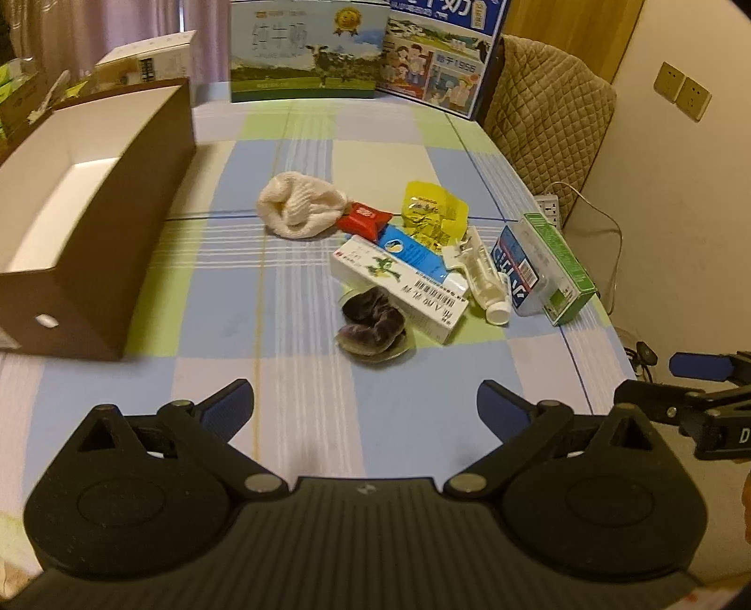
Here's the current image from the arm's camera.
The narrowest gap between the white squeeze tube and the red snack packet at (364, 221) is 0.062 m.
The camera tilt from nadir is 37°.
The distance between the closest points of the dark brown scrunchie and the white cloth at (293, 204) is 0.100 m.
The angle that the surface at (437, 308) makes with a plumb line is 89°.
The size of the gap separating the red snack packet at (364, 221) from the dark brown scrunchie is 0.072 m.
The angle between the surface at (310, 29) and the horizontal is 89°.
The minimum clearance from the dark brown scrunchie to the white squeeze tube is 0.074 m.
